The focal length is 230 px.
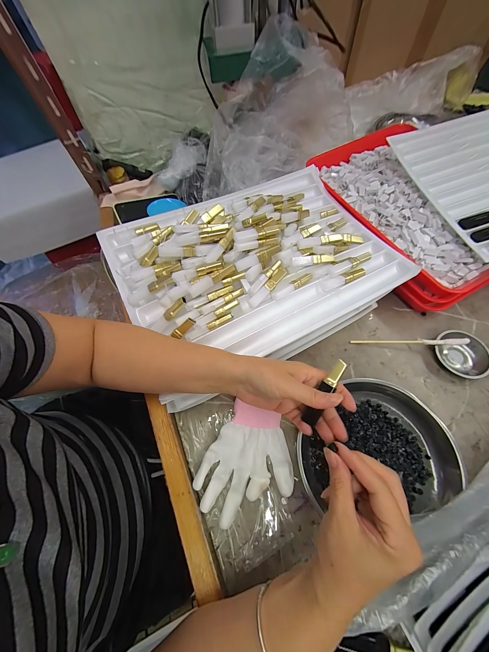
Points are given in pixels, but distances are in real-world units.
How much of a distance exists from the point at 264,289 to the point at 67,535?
1.074 feet

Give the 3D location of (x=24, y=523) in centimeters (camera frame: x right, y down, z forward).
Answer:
(-15.4, 14.0, 16.2)

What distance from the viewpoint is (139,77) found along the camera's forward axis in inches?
19.98

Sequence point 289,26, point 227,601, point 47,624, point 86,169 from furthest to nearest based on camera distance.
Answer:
point 86,169, point 289,26, point 227,601, point 47,624

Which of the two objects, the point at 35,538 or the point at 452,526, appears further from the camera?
the point at 452,526

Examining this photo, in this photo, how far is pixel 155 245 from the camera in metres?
0.370

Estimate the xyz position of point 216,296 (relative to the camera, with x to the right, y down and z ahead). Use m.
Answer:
(-0.041, -0.041, 0.351)

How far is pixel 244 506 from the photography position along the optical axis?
0.300 meters

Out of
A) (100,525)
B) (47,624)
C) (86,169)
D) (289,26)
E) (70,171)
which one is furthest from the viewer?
(70,171)

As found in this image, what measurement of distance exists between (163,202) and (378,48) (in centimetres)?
70.2

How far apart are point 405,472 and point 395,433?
49 mm

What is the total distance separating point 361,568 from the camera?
167 mm

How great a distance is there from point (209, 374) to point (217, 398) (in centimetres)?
11.7

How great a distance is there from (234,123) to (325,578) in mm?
724

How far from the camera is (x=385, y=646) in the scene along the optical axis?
0.228 metres

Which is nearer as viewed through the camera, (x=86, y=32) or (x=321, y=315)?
(x=321, y=315)

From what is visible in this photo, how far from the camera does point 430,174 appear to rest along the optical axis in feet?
1.468

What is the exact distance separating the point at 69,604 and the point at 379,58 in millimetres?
1160

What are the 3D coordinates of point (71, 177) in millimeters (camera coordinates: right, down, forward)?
(-608, -517, 862)

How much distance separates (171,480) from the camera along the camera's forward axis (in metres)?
0.302

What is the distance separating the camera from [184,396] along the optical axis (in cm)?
34.3

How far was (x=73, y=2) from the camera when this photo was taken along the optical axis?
429 millimetres

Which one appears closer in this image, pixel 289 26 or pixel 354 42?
pixel 289 26
